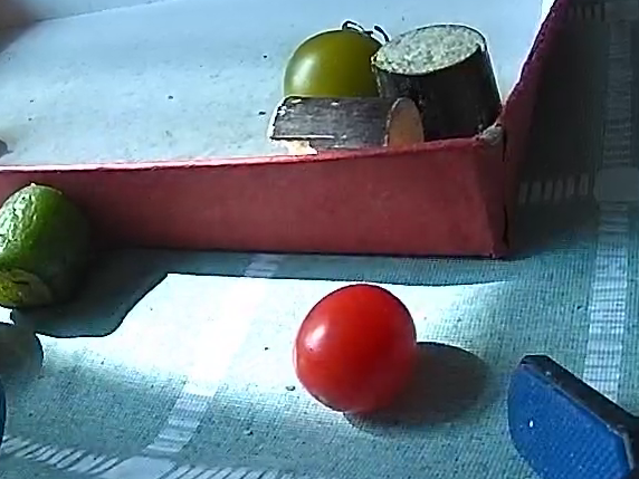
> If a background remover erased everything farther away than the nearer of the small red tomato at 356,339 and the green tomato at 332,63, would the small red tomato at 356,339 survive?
yes
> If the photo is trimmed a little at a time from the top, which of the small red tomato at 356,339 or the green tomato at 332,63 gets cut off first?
the green tomato
